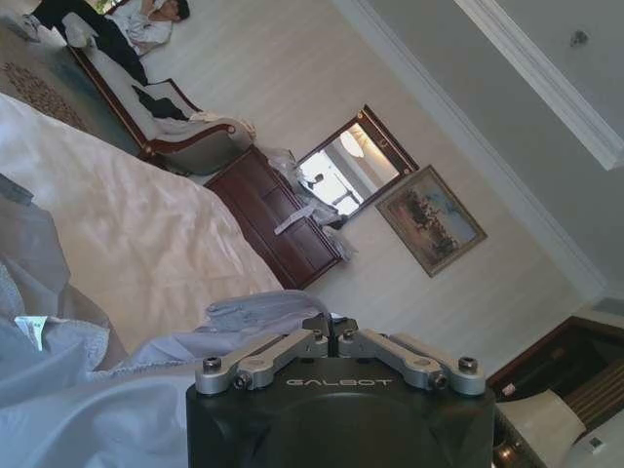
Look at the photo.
Find out if the spot at (423, 65) is farther than 2 m from the camera
=> yes
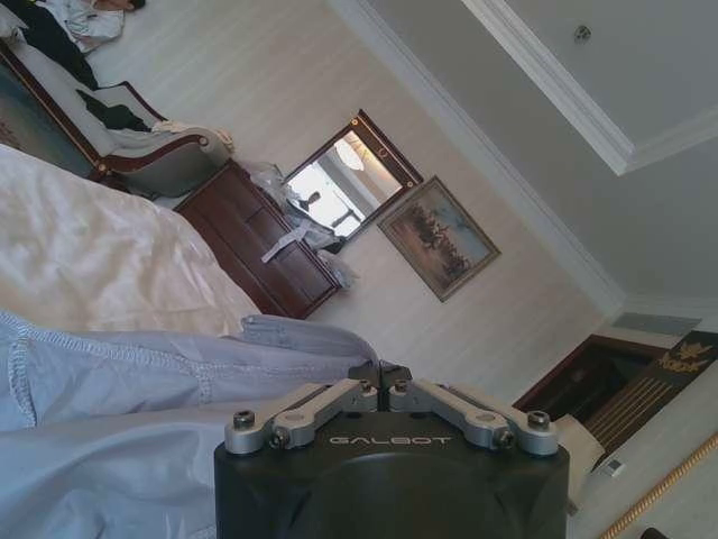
Find out if the spot at (152, 104) is farther than 5 m from the camera
=> no
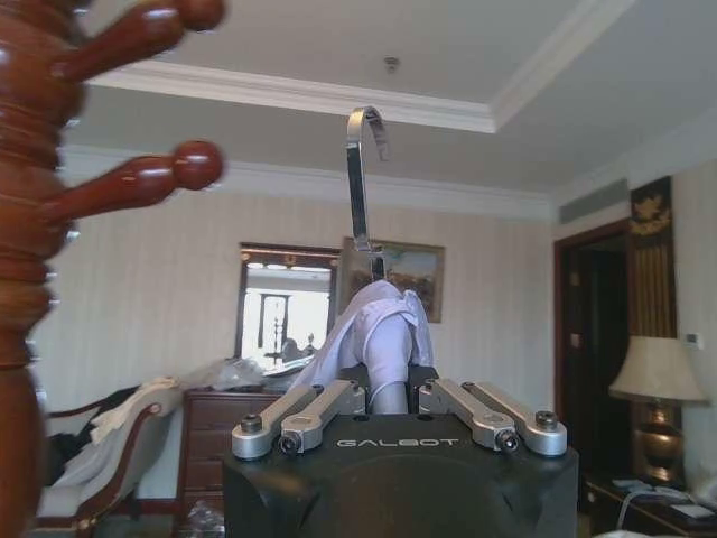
Find out if the spot at (416, 113) is farther than 1.2 m from the camera
=> yes
